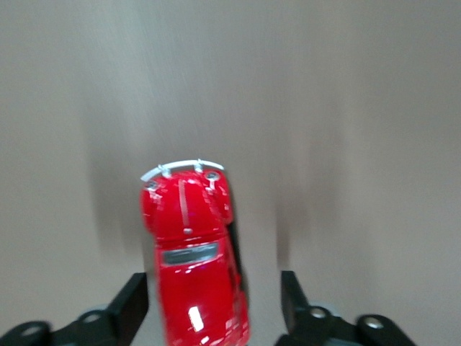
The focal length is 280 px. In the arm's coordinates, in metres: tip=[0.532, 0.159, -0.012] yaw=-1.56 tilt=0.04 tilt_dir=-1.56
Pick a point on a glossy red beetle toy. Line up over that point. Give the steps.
Glossy red beetle toy: at (186, 208)
Where the gripper would land: (215, 281)
Gap right in the image ≈ -0.012 m
Gap up in the image ≈ 0.049 m
Image right, in the arm's axes = (cos(yaw), sin(yaw)) = (cos(-1.56), sin(-1.56)) = (0.011, -1.000)
Image up, in the arm's axes = (-sin(yaw), cos(yaw)) = (1.000, 0.011)
Move = gap right × image right + gap up × image up = -0.012 × (0.011, -1.000) + 0.049 × (1.000, 0.011) = (0.049, 0.013) m
Goal = tip + move = (0.532, 0.159) + (0.049, 0.013) = (0.581, 0.172) m
Length of the move = √(0.049² + 0.013²) = 0.051 m
Lined up already (within 0.02 m)? 0.051 ≥ 0.02, so no
